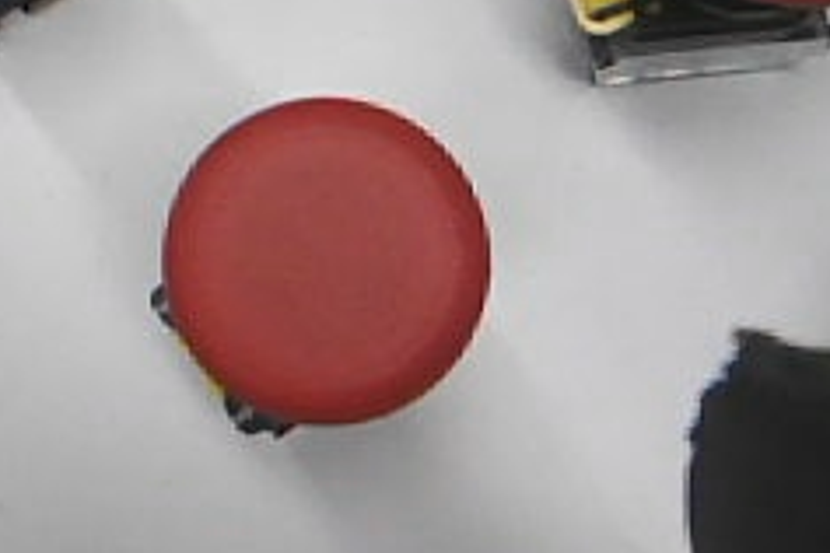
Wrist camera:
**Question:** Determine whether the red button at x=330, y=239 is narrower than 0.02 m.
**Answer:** no

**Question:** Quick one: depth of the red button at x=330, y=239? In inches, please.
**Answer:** 7.9 in

